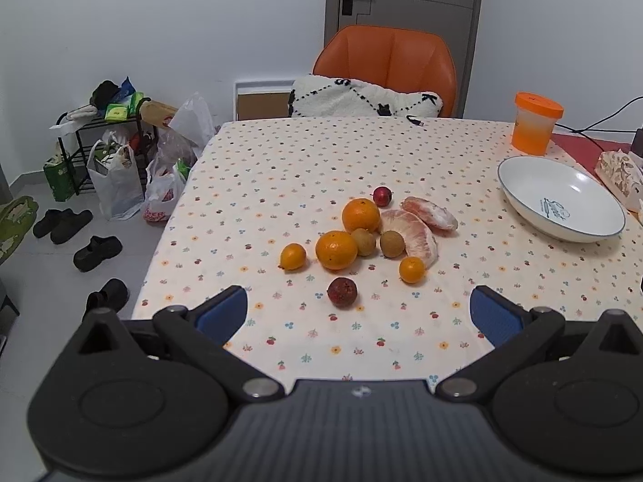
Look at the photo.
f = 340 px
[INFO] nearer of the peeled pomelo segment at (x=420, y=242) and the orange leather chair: the peeled pomelo segment
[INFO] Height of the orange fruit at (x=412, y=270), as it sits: 0.8 inches
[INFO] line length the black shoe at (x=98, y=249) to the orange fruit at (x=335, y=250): 57.0 inches
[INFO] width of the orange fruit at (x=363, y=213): 1.6 inches
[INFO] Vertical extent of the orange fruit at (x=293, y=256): 0.8 inches
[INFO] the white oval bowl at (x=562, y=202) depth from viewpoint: 17.8 inches
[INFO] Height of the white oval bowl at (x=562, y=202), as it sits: 1.6 inches
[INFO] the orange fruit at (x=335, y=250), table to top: 1.3 inches
